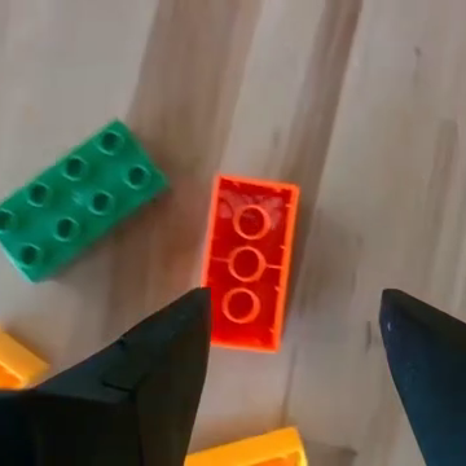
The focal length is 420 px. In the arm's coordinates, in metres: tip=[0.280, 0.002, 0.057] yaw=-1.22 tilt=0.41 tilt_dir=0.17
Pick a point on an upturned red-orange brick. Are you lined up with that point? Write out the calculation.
Upturned red-orange brick: at (249, 263)
Where the gripper would land: (282, 295)
Offset right in the picture ≈ -0.012 m
Offset up in the picture ≈ 0.012 m
Picture right, in the arm's axes = (cos(yaw), sin(yaw)) = (cos(-1.22), sin(-1.22)) = (0.344, -0.939)
Picture up, in the arm's axes = (-sin(yaw), cos(yaw)) = (0.939, 0.344)
Move = offset right × picture right + offset up × picture up = -0.012 × (0.344, -0.939) + 0.012 × (0.939, 0.344) = (0.007, 0.015) m
Goal = tip + move = (0.280, 0.002) + (0.007, 0.015) = (0.287, 0.017) m
Distance to move = √(0.007² + 0.015²) = 0.017 m
Lined up (within 0.02 m)? 0.017 < 0.02, so yes
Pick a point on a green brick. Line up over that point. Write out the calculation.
Green brick: at (74, 198)
Where the gripper would land: (282, 295)
Offset right in the picture ≈ -0.076 m
Offset up in the picture ≈ 0.036 m
Picture right, in the arm's axes = (cos(yaw), sin(yaw)) = (cos(-1.22), sin(-1.22)) = (0.344, -0.939)
Picture up, in the arm's axes = (-sin(yaw), cos(yaw)) = (0.939, 0.344)
Move = offset right × picture right + offset up × picture up = -0.076 × (0.344, -0.939) + 0.036 × (0.939, 0.344) = (0.008, 0.084) m
Goal = tip + move = (0.280, 0.002) + (0.008, 0.084) = (0.288, 0.086) m
Distance to move = √(0.008² + 0.084²) = 0.084 m
Already lined up (within 0.02 m)? 0.084 ≥ 0.02, so no
